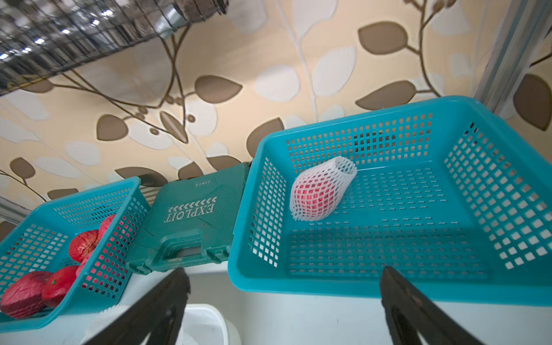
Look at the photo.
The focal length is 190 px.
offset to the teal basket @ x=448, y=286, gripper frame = 5.6 inches to the right; 2.7 inches down; 1.7 inches forward
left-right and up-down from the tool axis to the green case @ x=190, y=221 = 7.0 inches to the left; 6.5 inches down
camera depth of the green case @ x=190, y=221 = 14.8 inches
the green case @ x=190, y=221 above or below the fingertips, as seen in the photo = above
